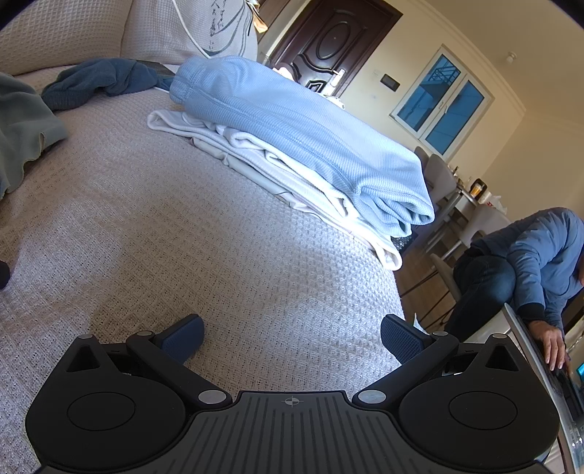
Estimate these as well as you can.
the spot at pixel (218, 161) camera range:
0.9 ft
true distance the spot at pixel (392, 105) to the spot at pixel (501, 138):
5.6 ft
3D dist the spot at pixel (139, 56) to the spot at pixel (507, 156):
13.2 ft
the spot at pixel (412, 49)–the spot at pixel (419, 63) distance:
0.7 ft
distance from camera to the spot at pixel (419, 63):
8.2 ft
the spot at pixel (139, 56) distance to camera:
1.3 ft
